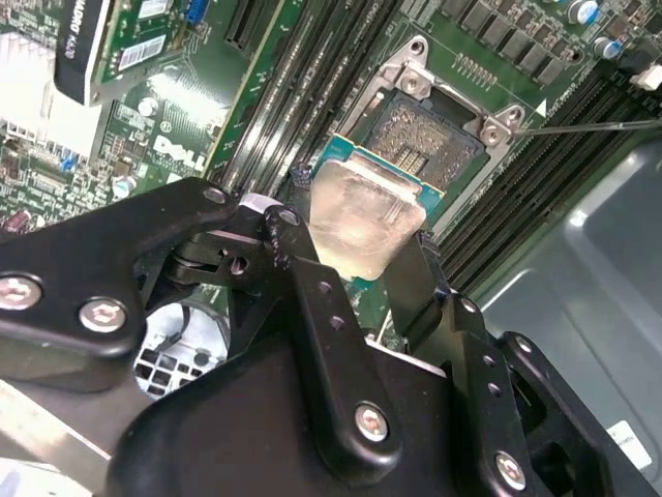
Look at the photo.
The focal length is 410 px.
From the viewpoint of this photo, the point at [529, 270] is 22.9 centimeters away.
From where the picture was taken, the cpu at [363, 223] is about 14.7 centimeters away.
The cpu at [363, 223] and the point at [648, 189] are 14.4 centimeters apart.
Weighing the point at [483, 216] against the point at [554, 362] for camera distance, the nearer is the point at [554, 362].
